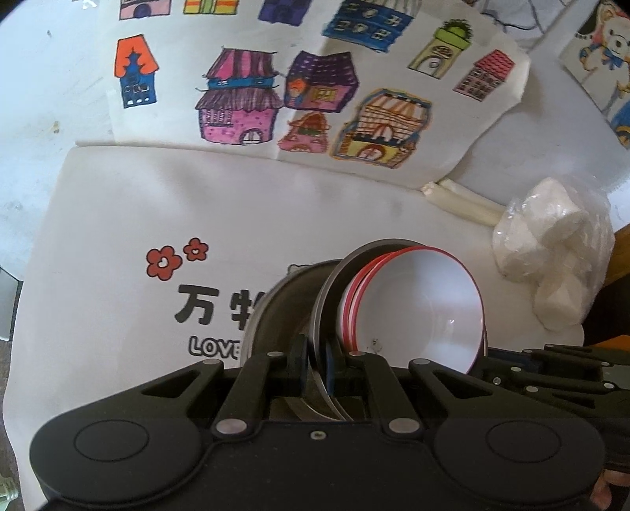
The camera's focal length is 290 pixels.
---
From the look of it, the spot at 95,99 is 183mm from the camera.
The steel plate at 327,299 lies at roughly 147mm from the camera.
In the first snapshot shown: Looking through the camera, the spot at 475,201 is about 336mm away.
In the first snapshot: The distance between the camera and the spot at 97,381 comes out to 169mm.
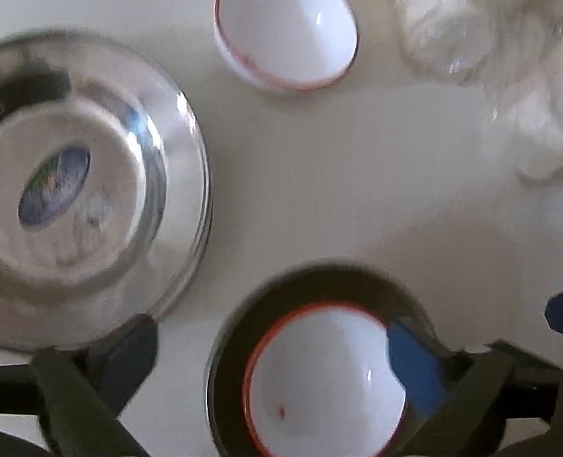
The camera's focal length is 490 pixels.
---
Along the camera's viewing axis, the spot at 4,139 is 223mm out.
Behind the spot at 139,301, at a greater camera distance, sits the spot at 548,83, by 67mm.
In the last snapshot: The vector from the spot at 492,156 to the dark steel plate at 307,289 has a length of 211mm.
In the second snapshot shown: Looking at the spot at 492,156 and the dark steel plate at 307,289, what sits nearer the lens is the dark steel plate at 307,289.
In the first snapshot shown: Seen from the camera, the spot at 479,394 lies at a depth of 72mm.
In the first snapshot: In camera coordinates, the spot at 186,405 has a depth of 65mm.
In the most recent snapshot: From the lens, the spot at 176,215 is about 237mm away.
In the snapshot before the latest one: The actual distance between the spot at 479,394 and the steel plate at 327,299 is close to 89mm.
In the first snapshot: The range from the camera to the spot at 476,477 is 40mm.
